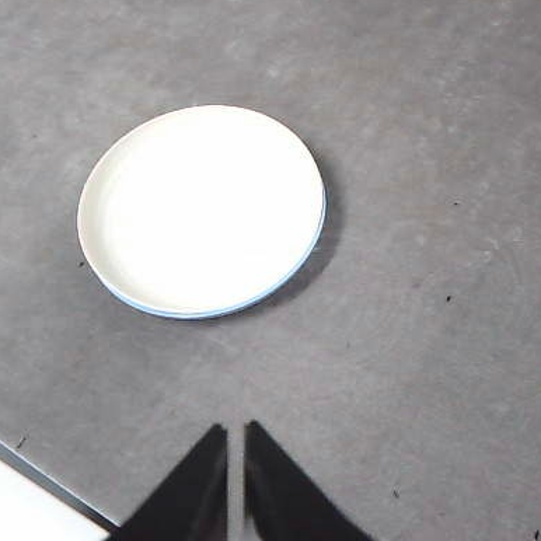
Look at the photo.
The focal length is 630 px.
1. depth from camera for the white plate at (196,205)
21.3 inches
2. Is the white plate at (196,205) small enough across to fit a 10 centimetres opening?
No
